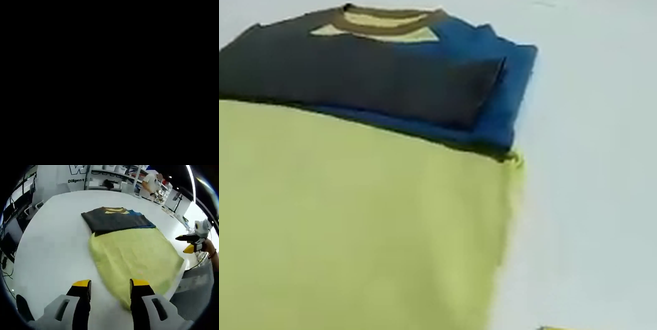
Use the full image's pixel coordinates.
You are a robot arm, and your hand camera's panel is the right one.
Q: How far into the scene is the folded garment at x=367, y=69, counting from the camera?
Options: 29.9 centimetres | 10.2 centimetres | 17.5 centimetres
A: 29.9 centimetres
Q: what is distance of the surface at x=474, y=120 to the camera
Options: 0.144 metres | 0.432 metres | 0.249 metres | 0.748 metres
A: 0.249 metres
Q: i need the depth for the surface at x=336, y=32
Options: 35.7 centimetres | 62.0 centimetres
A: 35.7 centimetres
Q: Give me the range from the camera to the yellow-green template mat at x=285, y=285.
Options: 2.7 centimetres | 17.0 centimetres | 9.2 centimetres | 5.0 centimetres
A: 17.0 centimetres
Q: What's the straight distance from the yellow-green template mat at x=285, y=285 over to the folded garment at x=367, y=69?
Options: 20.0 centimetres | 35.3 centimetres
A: 20.0 centimetres
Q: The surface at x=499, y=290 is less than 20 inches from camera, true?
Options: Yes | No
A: Yes
